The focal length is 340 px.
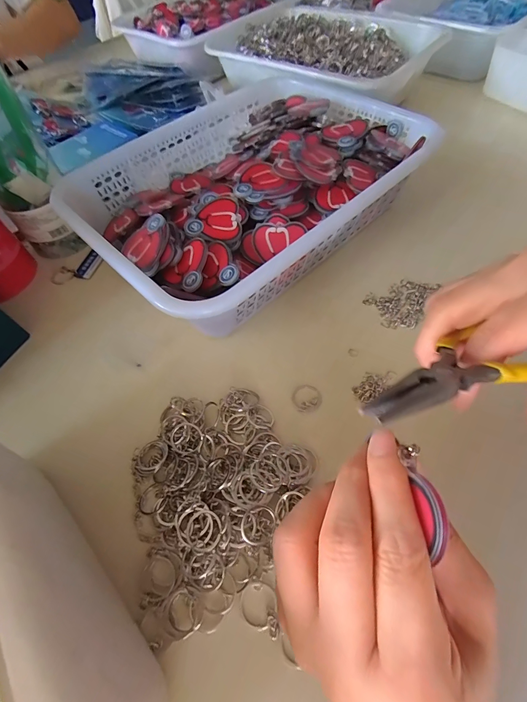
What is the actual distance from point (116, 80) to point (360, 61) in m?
0.385

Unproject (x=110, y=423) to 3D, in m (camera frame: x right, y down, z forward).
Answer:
(-0.132, 0.063, 0.292)

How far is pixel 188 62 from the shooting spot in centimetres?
57.7

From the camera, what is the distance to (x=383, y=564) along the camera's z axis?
0.107 m

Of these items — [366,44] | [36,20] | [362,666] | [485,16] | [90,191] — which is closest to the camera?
[362,666]

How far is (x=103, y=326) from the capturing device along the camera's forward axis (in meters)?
0.339

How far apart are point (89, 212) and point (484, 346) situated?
0.396m

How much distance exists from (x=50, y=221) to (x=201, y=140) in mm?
207

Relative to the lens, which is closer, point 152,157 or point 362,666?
point 362,666

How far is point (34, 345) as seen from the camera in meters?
0.344

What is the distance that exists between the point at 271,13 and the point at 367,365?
2.265 feet

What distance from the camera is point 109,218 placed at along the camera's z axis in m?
0.396

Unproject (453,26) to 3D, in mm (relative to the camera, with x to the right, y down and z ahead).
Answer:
(287, -491, 513)

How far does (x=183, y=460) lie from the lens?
25.8 centimetres

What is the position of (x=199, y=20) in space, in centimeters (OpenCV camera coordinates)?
(-11.6, -59.7, 61.2)

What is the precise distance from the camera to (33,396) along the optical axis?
308 millimetres

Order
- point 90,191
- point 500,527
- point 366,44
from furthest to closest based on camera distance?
point 366,44, point 90,191, point 500,527

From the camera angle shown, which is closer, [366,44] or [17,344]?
[17,344]

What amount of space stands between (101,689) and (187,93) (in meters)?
0.657

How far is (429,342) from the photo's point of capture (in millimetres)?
174

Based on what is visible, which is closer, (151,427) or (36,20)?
(151,427)

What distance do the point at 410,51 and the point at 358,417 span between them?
2.073ft

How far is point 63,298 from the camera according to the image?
37.5cm
